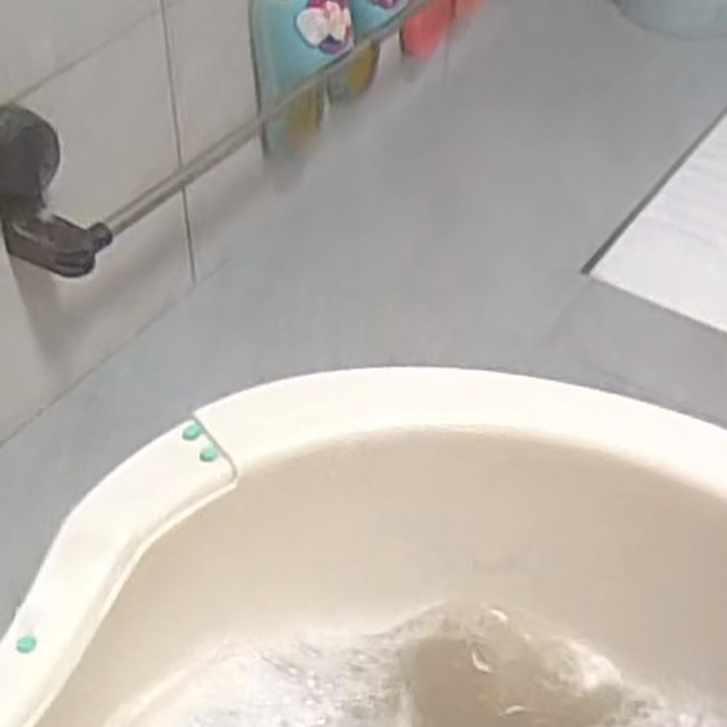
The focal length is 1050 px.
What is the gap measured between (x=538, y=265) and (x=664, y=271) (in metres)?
0.13

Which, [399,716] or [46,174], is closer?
[399,716]

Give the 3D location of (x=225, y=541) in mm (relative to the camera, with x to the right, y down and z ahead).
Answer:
(-82, 106, 611)

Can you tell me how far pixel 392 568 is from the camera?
651 millimetres

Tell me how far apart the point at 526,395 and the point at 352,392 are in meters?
0.10

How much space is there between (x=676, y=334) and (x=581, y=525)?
1.500 feet

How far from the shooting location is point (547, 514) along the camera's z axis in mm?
631

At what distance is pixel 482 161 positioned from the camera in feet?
3.83

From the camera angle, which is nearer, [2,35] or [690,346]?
[2,35]

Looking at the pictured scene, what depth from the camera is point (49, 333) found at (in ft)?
2.81

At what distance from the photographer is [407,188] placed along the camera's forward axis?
1.11 meters

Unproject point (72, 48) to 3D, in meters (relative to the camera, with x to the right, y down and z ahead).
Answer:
(-0.208, -0.222, 0.757)

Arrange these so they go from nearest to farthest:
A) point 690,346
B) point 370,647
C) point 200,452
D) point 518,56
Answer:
point 200,452, point 370,647, point 690,346, point 518,56

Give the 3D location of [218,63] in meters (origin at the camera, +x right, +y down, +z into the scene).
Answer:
(-0.122, -0.246, 0.896)

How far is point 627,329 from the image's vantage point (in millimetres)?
1033

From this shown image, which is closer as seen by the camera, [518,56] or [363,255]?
[363,255]

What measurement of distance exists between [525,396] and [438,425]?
61mm

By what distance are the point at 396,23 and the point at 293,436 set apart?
0.56 metres

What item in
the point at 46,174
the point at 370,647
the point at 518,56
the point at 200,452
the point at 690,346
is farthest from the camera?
the point at 518,56

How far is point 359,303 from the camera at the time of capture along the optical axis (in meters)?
1.02

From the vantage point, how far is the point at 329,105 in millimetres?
1086

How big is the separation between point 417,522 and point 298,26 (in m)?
0.49

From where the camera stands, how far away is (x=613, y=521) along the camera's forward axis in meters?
0.62
